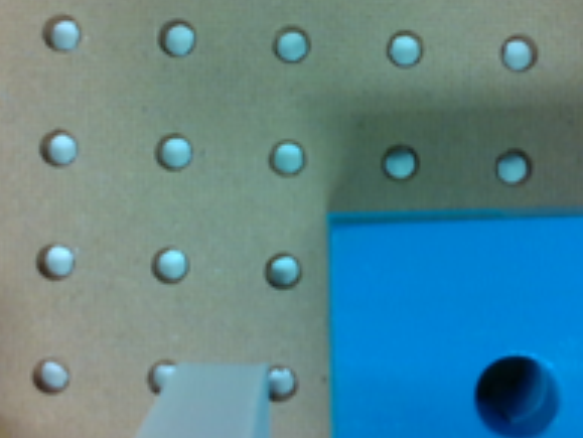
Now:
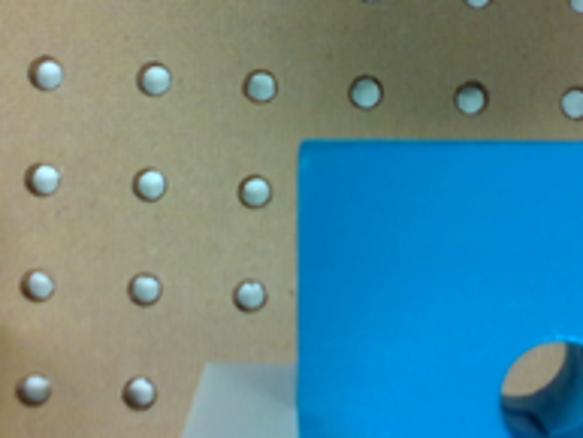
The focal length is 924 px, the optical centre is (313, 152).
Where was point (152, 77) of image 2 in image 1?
[172, 149]
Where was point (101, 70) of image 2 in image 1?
[117, 144]
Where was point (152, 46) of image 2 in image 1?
[172, 118]
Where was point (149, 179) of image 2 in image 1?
[169, 259]
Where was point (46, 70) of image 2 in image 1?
[59, 145]
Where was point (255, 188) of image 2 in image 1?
[283, 267]
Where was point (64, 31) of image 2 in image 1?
[78, 103]
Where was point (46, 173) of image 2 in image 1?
[60, 255]
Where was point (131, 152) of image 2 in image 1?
[150, 231]
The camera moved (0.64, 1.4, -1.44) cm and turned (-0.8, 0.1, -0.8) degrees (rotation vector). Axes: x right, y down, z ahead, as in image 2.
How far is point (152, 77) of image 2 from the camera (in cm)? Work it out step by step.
Same point in image 1: (172, 149)
Lens distortion: small
With the camera's turn undone = (172, 149) rotated by (0.8, -0.1, 0.8) degrees = (170, 134)
Disparity in y = 134 - 77 = 57 px
Pixels from centre = 134 - 152 = -18 px
Depth = (focal length · move down - pixels from centre · move ahead) / disparity = (924 · 1.4 - (-18) · (-1.44)) / 57 = (1293.6 - 25.92) / 57 = 1267.68 / 57 = 22.2 cm
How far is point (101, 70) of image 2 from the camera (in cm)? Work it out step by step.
Same point in image 1: (117, 144)
Lens distortion: small
With the camera's turn undone = (117, 144) rotated by (0.8, -0.1, 0.8) degrees = (115, 128)
Disparity in y = 128 - 70 = 58 px
Pixels from centre = 128 - 152 = -24 px
Depth = (focal length · move down - pixels from centre · move ahead) / disparity = (924 · 1.4 - (-24) · (-1.44)) / 58 = (1293.6 - 34.56) / 58 = 1259.04 / 58 = 21.7 cm
